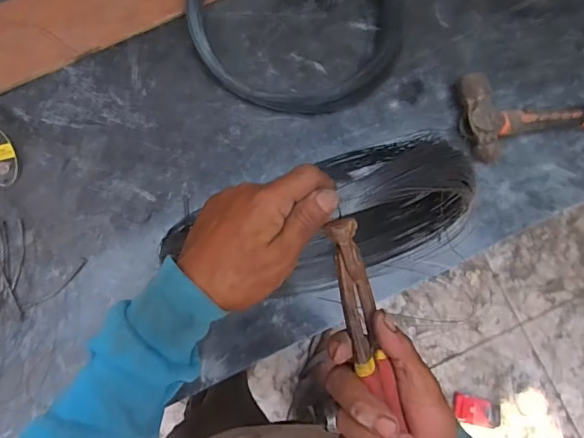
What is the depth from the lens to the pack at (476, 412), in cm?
127.4
